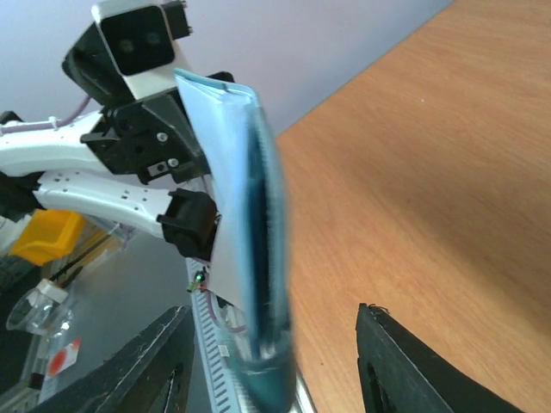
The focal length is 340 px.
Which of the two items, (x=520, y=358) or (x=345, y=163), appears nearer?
(x=520, y=358)

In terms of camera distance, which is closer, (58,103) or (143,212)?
(143,212)

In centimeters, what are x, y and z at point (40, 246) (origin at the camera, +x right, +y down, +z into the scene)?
(-56.6, 10.3, 81.5)

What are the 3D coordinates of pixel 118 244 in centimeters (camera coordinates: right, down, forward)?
(-39.2, 10.3, 85.5)

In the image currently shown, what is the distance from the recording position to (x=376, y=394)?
8.3 centimetres

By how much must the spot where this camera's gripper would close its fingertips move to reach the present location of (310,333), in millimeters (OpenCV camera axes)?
(48, 133, 341)

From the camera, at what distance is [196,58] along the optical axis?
69.4 centimetres

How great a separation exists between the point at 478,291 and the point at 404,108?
0.353 metres

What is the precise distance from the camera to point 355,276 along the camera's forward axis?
1.479ft

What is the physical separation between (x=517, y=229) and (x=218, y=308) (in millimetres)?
420

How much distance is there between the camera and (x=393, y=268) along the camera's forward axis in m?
0.430

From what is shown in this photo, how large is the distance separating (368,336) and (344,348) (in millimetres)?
350

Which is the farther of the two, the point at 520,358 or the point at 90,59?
the point at 520,358

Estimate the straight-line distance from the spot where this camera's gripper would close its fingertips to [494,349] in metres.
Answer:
0.330

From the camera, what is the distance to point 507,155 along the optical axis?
1.435 feet

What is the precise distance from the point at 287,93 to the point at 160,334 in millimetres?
780

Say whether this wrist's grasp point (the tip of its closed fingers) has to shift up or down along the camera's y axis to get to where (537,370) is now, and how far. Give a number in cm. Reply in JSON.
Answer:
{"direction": "down", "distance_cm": 11.4}

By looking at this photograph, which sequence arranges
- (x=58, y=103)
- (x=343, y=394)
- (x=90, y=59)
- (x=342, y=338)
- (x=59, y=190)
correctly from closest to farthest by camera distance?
1. (x=90, y=59)
2. (x=343, y=394)
3. (x=342, y=338)
4. (x=59, y=190)
5. (x=58, y=103)

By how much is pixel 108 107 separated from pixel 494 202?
444 mm

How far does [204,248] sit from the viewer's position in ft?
1.707

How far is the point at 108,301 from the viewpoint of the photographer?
2.377 feet

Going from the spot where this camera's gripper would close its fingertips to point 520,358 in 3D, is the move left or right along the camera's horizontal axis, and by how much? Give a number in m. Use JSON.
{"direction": "right", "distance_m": 0.228}

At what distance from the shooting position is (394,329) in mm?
76

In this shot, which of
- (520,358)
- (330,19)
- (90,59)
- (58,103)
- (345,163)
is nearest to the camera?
(90,59)

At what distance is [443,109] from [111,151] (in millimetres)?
496

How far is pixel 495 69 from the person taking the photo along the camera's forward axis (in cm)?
53.9

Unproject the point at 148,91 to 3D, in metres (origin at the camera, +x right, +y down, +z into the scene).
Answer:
(-0.092, -0.083, 0.248)
